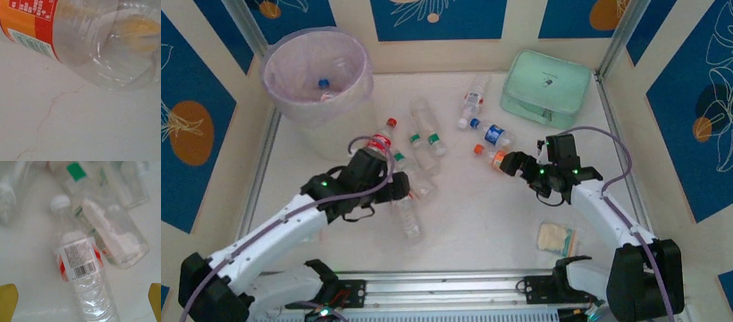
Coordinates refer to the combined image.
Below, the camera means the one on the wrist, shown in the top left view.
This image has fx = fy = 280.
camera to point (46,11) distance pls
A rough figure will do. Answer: Point (46,11) appears at a camera distance of 13 cm.
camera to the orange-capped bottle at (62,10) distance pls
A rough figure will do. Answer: The orange-capped bottle at (62,10) appears at a camera distance of 13 cm.
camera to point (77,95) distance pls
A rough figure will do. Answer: Point (77,95) appears at a camera distance of 19 cm.
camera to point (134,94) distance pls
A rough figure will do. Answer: Point (134,94) appears at a camera distance of 17 cm.
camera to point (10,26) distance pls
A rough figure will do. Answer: Point (10,26) appears at a camera distance of 15 cm.
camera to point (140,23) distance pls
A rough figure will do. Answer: Point (140,23) appears at a camera distance of 12 cm.
